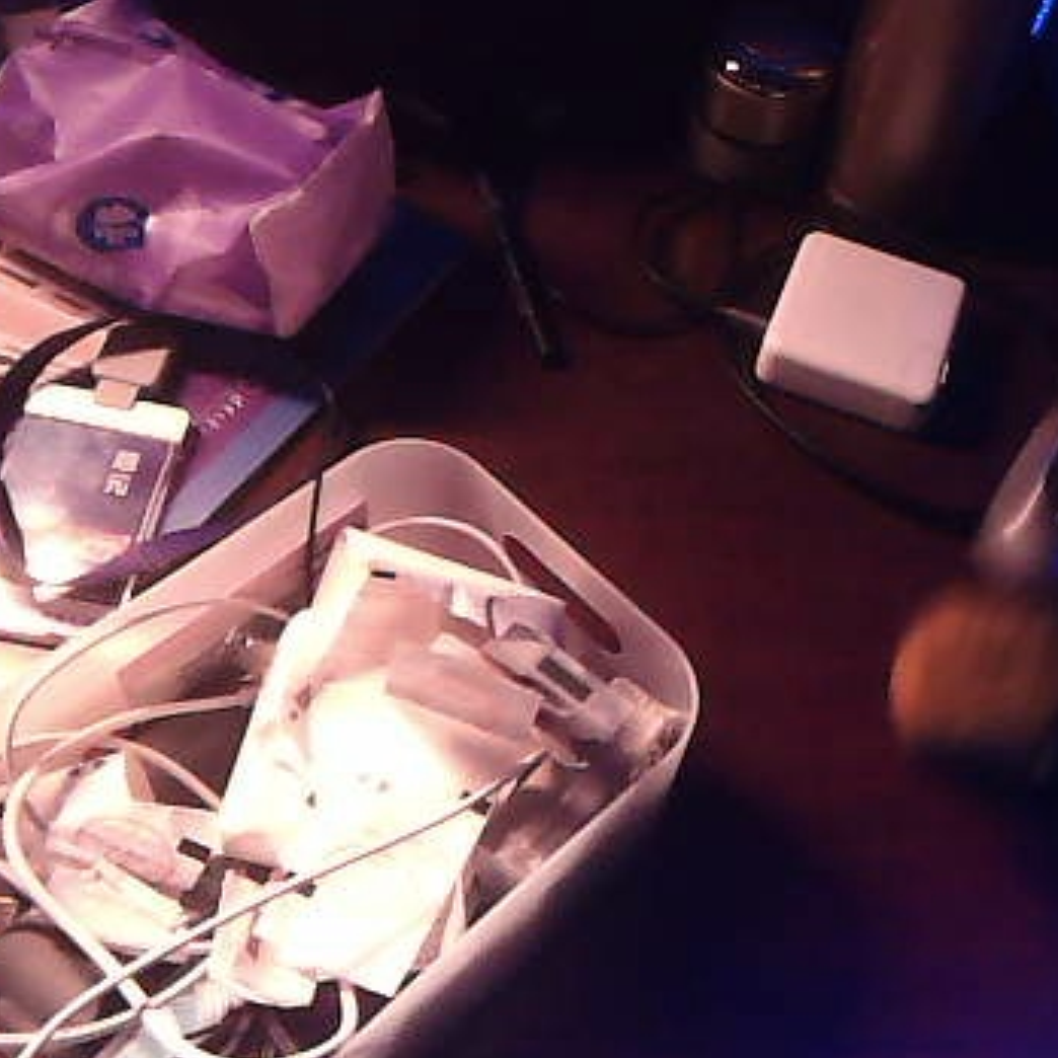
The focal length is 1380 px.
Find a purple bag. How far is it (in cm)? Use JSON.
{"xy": [190, 190], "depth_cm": 52.5}
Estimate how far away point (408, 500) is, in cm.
48.2
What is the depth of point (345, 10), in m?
0.70
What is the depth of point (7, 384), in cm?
53.6
